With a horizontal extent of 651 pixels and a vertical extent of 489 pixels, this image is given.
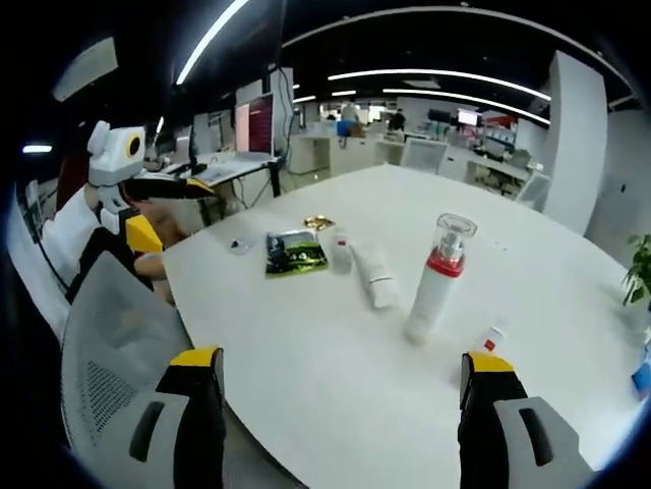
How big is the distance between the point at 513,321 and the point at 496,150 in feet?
16.65

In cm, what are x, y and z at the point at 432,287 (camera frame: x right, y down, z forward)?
(9.8, 3.4, 20.5)

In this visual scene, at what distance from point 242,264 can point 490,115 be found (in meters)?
5.85

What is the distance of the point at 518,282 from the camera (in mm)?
332

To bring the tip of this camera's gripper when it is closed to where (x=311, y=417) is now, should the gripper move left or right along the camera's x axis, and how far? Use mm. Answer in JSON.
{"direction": "left", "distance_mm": 39}

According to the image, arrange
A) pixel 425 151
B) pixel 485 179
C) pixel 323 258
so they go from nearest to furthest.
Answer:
pixel 323 258 → pixel 425 151 → pixel 485 179

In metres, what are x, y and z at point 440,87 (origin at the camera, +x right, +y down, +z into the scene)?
(2.531, -4.109, 3.635)

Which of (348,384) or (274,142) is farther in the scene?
(274,142)

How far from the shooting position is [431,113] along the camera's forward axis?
3997 mm

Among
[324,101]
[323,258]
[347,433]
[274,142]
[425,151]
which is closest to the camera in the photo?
[347,433]

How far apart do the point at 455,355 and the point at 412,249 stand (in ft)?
0.83

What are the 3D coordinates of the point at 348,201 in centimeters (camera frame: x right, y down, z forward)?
(3.4, -16.9, 66.7)

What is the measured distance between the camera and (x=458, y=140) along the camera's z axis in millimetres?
3686

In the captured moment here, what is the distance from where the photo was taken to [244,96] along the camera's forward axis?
328.7 centimetres

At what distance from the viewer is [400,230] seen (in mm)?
504

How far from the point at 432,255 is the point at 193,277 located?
43.3 centimetres

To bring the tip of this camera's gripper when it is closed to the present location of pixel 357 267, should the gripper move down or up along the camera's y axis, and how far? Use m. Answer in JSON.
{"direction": "up", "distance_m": 0.032}

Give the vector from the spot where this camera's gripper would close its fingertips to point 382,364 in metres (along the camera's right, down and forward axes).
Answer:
(0.044, 0.079, 0.108)

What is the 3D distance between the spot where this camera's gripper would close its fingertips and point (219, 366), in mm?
82

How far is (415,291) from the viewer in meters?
0.34

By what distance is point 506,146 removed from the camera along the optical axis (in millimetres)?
3371

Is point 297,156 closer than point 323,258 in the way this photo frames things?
No

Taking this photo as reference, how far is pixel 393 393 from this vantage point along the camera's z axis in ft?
0.67

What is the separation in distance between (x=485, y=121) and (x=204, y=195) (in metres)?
5.78

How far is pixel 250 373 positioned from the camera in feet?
0.73

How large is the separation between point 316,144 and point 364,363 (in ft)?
12.66

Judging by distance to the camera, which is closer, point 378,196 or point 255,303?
point 255,303
